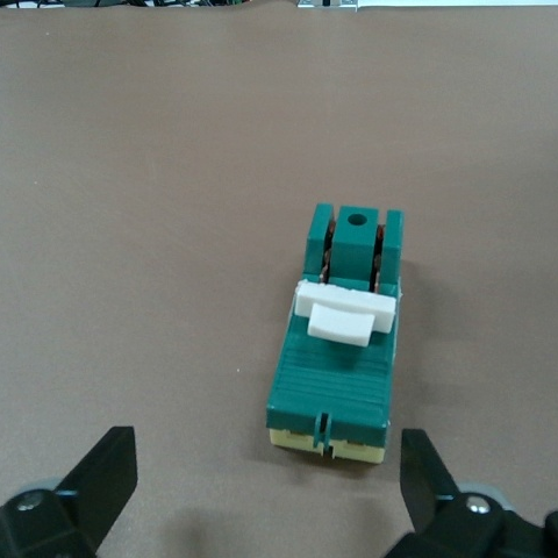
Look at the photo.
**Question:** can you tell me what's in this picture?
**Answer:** a green and white switch-like device with a cream base sits on a plain brown surface, with two black gripper fingers reaching in from the bottom corners.

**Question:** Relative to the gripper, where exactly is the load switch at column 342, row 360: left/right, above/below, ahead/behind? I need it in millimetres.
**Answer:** 28 millimetres to the right, 33 millimetres up and 9 millimetres forward

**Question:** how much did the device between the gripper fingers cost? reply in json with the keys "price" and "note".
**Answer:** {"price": null, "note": "can't tell the price from a photo"}

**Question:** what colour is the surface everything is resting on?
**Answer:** it's a brownish tan colour.

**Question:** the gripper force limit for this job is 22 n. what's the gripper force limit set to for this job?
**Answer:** 22 n

